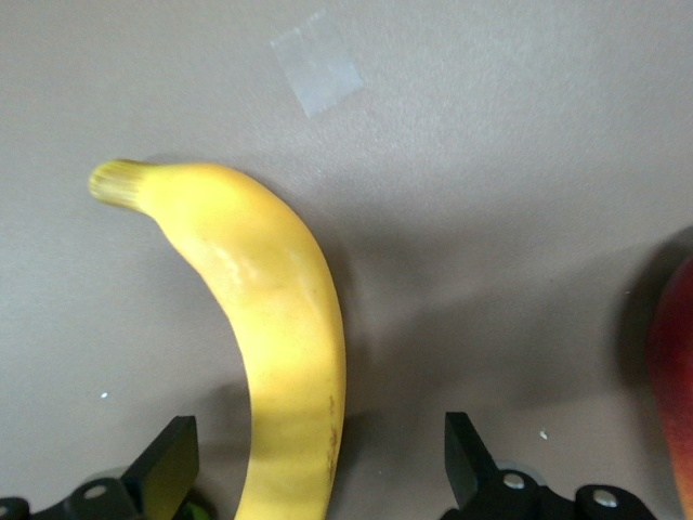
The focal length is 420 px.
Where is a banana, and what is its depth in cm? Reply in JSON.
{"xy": [256, 255], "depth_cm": 13.1}
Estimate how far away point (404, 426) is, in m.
0.173
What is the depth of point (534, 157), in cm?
15.1
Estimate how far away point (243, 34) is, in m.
0.146
